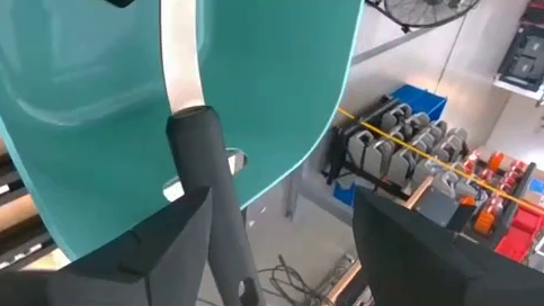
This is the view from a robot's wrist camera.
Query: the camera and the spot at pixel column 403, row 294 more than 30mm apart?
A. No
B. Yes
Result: B
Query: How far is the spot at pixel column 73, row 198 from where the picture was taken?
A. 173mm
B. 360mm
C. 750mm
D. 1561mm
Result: A
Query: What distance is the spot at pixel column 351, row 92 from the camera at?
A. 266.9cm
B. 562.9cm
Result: A
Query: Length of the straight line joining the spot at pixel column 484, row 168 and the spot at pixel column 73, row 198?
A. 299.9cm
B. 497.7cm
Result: A
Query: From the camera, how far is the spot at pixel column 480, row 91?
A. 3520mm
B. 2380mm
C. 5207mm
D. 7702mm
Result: C
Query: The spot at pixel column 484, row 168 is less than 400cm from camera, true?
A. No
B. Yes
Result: B
